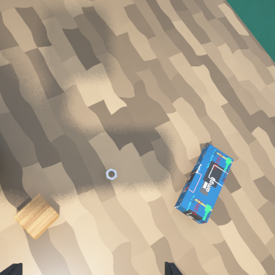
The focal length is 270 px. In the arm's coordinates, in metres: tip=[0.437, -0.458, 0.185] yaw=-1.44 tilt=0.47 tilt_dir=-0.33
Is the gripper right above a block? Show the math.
Block: pixel (37, 216)
Going straight down, the gripper lands at: (73, 256)
Error right in the picture ~ -0.049 m
Error up in the picture ~ 0.047 m
Picture right, in the arm's axes = (cos(yaw), sin(yaw)) = (cos(-1.44), sin(-1.44)) = (0.130, -0.991)
Picture up, in the arm's axes = (-sin(yaw), cos(yaw)) = (0.991, 0.130)
Move = error right * picture right + error up * picture up = -0.049 * (0.130, -0.991) + 0.047 * (0.991, 0.130) = (0.040, 0.055) m
Target = tip + move = (0.437, -0.458) + (0.040, 0.055) = (0.477, -0.403) m
Length of the move = sqrt(0.040**2 + 0.055**2) = 0.068 m
Lined up (within 0.02 m)? 0.068 >= 0.02, so no
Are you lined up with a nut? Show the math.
Nut: pixel (113, 172)
Going straight down, the gripper lands at: (73, 256)
Error right in the picture ~ 0.051 m
Error up in the picture ~ 0.118 m
Picture right, in the arm's axes = (cos(yaw), sin(yaw)) = (cos(-1.44), sin(-1.44)) = (0.130, -0.991)
Picture up, in the arm's axes = (-sin(yaw), cos(yaw)) = (0.991, 0.130)
Move = error right * picture right + error up * picture up = 0.051 * (0.130, -0.991) + 0.118 * (0.991, 0.130) = (0.124, -0.035) m
Target = tip + move = (0.437, -0.458) + (0.124, -0.035) = (0.561, -0.493) m
Length of the move = sqrt(0.124**2 + (-0.035)**2) = 0.129 m
Lined up (within 0.02 m)? 0.129 >= 0.02, so no
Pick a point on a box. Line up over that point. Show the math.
Box: pixel (204, 184)
Going straight down, the gripper lands at: (73, 256)
Error right in the picture ~ 0.193 m
Error up in the picture ~ 0.102 m
Picture right, in the arm's axes = (cos(yaw), sin(yaw)) = (cos(-1.44), sin(-1.44)) = (0.130, -0.991)
Picture up, in the arm's axes = (-sin(yaw), cos(yaw)) = (0.991, 0.130)
Move = error right * picture right + error up * picture up = 0.193 * (0.130, -0.991) + 0.102 * (0.991, 0.130) = (0.126, -0.178) m
Target = tip + move = (0.437, -0.458) + (0.126, -0.178) = (0.563, -0.636) m
Length of the move = sqrt(0.126**2 + (-0.178)**2) = 0.218 m
Already lined up (within 0.02 m)? 0.218 >= 0.02, so no
